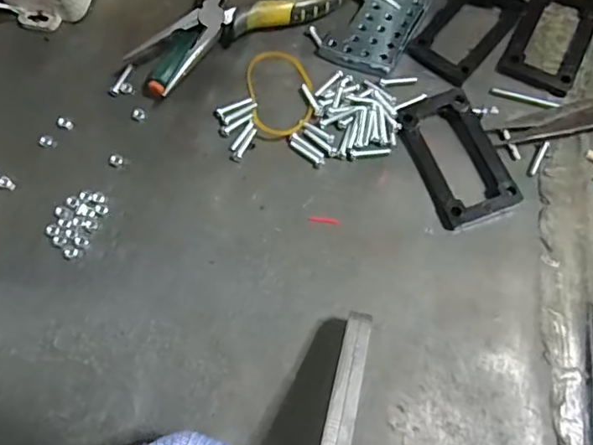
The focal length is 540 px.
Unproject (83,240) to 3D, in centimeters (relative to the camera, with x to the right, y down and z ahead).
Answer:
(-11.5, 0.9, 29.0)

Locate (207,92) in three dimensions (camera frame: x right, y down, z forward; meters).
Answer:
(-0.054, -0.079, 0.322)

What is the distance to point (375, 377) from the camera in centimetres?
27.0

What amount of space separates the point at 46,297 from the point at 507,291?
0.238 meters

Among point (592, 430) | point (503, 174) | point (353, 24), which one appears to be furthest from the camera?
point (353, 24)

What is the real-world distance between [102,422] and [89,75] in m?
0.201

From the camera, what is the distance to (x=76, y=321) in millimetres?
277

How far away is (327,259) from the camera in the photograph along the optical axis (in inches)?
11.37

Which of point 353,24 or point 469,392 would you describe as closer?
point 469,392

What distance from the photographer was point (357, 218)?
0.976 ft

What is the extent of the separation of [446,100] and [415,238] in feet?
0.278

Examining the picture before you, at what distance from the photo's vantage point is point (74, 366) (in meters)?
0.269

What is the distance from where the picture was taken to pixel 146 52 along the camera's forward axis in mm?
316

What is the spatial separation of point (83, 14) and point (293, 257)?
0.213 metres

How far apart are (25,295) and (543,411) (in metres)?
0.261

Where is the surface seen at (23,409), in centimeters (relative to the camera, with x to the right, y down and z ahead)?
(-13.1, 8.9, 26.1)

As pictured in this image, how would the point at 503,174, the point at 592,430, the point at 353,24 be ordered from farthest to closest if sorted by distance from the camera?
1. the point at 353,24
2. the point at 503,174
3. the point at 592,430

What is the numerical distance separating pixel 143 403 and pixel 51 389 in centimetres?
4.6

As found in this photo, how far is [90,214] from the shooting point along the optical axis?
294 mm

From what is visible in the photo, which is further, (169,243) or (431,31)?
(431,31)

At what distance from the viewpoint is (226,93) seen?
1.054 feet

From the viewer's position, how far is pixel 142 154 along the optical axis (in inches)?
12.15
